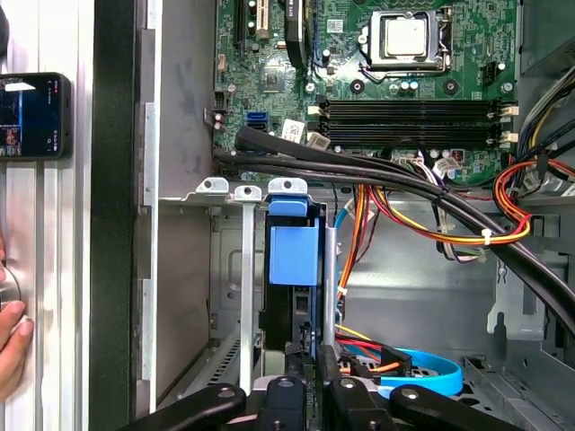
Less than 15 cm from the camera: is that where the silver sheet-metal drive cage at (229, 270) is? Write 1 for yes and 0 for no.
0
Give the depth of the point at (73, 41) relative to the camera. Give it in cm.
33.4 cm
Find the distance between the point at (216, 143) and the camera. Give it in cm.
30.2 cm
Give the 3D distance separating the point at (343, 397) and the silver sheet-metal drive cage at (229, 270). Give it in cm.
22.8 cm
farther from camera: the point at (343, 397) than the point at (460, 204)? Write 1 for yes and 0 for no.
0
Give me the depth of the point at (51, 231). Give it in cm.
34.0 cm
